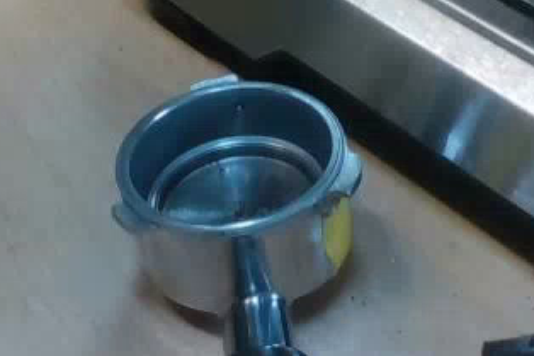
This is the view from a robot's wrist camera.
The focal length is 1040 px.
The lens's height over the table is 0.22 meters.
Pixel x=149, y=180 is 0.03 meters above the table.
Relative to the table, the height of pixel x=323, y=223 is 0.04 meters.
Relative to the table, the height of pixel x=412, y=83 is 0.04 meters.
